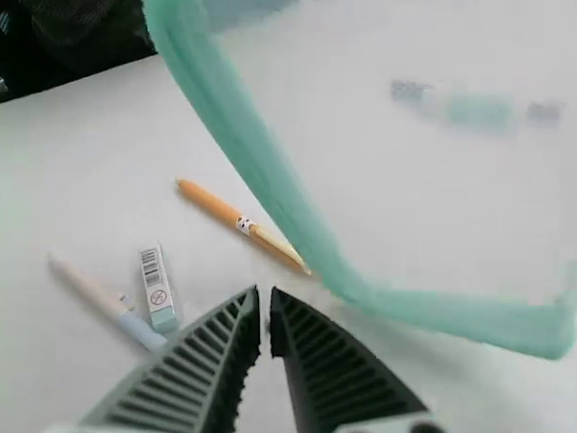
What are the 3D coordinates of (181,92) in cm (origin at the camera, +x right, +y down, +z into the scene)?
(-9.7, -11.2, 39.0)

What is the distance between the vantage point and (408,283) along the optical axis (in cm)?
25.7

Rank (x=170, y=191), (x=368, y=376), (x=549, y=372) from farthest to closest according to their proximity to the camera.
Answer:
(x=170, y=191) > (x=549, y=372) > (x=368, y=376)

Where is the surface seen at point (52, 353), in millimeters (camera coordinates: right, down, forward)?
(-149, 87, 272)

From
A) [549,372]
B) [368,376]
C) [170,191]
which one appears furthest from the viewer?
[170,191]

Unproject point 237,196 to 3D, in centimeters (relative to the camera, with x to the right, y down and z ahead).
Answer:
(-3.8, -1.5, 32.0)

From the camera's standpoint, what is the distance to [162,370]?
9.1 cm

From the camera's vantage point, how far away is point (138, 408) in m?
0.08

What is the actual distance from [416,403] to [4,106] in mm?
478

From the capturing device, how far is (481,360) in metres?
0.23

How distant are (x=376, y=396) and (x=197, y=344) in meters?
0.04

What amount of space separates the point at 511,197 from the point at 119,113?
12.89 inches

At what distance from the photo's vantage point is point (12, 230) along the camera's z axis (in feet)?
1.09

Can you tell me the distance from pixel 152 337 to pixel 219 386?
7.69 inches

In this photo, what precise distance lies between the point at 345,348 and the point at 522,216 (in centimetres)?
22.6

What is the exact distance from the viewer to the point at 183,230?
0.31 meters

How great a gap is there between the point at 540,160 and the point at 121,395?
0.999ft

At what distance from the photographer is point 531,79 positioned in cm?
33.4

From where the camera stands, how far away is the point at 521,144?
0.30m

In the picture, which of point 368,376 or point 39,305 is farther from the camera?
point 39,305

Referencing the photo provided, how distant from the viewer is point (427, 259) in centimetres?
26.3

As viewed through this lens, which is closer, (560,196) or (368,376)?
(368,376)

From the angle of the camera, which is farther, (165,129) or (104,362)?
(165,129)
